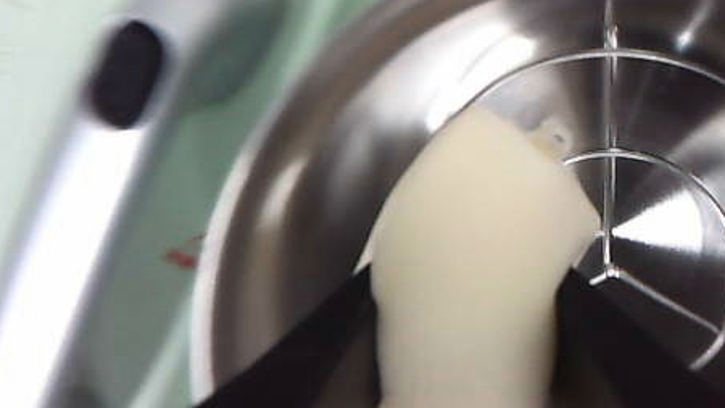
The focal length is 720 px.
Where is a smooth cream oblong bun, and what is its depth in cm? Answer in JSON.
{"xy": [484, 224], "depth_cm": 10.1}
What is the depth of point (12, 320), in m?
0.163
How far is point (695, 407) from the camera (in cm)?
7.8
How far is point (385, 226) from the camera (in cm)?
10.6
